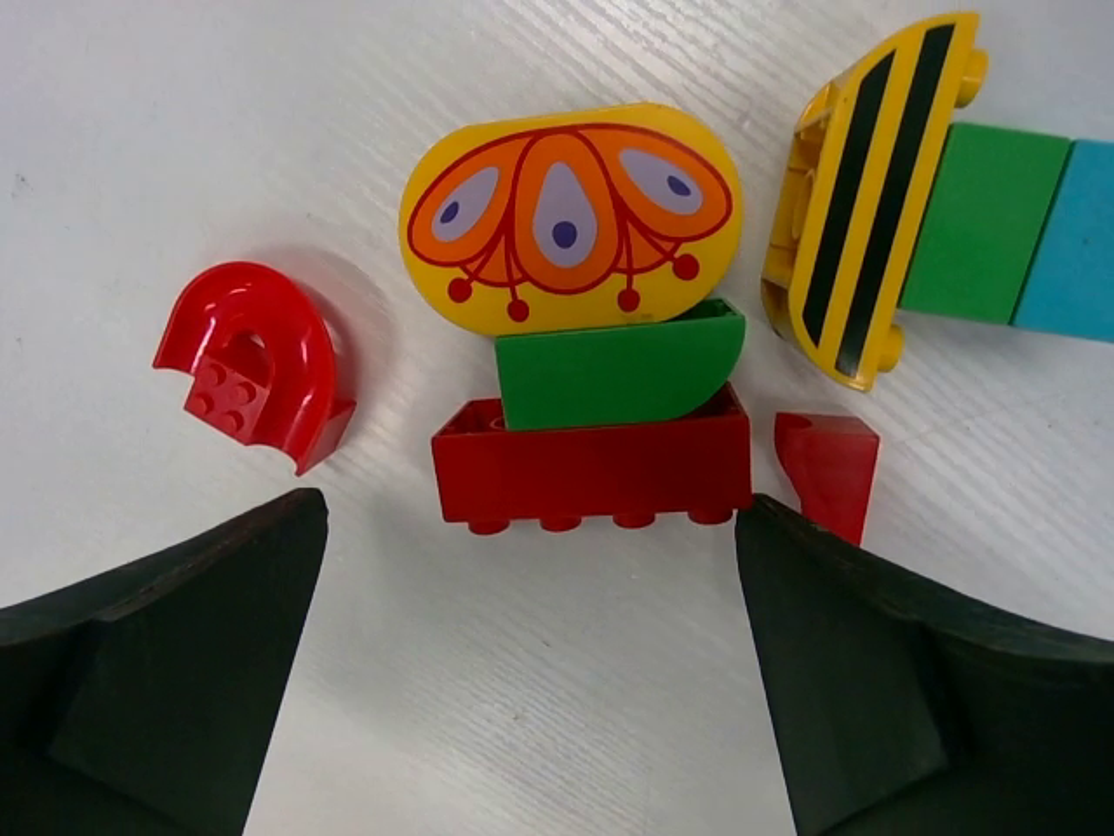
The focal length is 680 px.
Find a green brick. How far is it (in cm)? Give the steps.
Pixel: (999, 173)
Opposite edges: (957, 317), (1012, 131)
Apparent size = sqrt((1012 - 957)**2 + (317 - 131)**2) = 194 px
Real size ~ 3.1 cm
Depth = focal length * real size / apparent size = 680 * 3.1 / 194 = 10.9 cm
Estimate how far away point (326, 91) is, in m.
0.151
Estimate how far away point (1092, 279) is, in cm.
11.6
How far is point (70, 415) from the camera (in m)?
0.183
